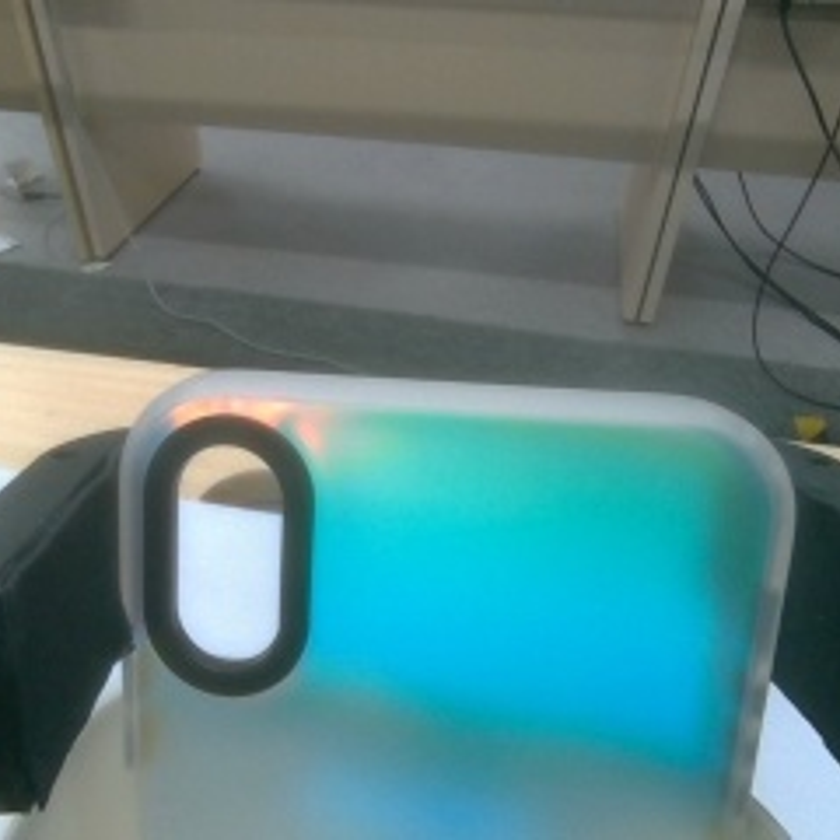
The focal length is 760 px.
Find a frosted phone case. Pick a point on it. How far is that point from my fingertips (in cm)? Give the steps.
Where the fingertips would meet: at (417, 465), depth ≈ 11.2 cm
Frosted phone case: at (502, 687), depth ≈ 8.3 cm
Forward = object depth − fingertip depth = 8.3 − 11.2 = -2.9 cm
Right of the fingertips ≈ 0.7 cm
Down from the fingertips ≈ 2.3 cm
Total distance = √(forward² + right² + down²) = √((-2.9)² + 0.7² + 2.3²) = 3.8 cm
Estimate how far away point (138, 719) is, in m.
0.087
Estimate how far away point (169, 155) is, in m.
1.934
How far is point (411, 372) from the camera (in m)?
1.414
